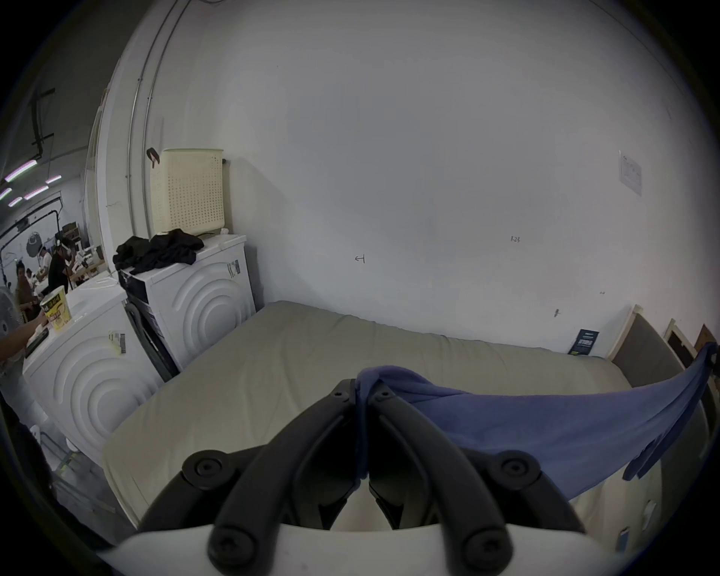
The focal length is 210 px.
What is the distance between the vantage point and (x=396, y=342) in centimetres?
83.3

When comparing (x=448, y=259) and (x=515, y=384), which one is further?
(x=448, y=259)

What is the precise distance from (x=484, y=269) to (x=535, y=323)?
0.398m

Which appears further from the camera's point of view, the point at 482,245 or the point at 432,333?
the point at 432,333

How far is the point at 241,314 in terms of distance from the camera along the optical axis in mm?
1026

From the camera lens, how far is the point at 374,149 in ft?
2.406

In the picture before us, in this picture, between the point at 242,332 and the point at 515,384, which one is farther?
the point at 242,332

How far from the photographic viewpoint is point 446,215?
29.69 inches

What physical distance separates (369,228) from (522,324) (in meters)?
0.838

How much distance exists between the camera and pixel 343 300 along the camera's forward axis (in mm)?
1064

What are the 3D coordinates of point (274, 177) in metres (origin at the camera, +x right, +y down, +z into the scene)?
(-0.425, -0.551, 0.912)

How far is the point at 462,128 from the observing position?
590 mm

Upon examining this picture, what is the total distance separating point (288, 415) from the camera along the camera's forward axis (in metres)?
0.506

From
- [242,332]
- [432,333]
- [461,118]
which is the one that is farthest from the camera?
[432,333]

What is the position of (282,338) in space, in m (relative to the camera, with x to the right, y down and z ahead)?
(-0.311, 0.199, 0.806)

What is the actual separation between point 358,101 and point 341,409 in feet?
3.294

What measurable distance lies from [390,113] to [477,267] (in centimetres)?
71.9

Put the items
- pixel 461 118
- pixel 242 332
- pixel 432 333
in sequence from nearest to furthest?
1. pixel 461 118
2. pixel 242 332
3. pixel 432 333

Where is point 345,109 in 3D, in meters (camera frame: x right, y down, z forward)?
(-0.062, -0.750, 0.685)

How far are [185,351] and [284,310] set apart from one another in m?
0.513

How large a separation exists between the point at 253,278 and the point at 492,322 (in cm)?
134.5

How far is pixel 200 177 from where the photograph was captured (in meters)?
0.783

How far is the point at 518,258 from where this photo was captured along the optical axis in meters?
0.712
